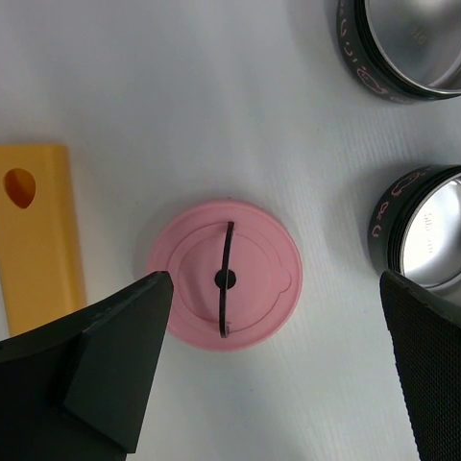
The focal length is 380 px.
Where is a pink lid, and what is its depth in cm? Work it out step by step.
Position in the image: (263, 282)
Edges: (202, 204), (252, 344)
Apparent size = sqrt((252 - 202)**2 + (344 - 204)**2) = 149 px
True size ~ 12.1 cm
Distance = focal length * true size / apparent size = 380 * 12.1 / 149 = 30.9 cm
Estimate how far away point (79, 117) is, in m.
0.271
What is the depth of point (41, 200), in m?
0.254
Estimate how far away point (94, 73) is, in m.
0.266
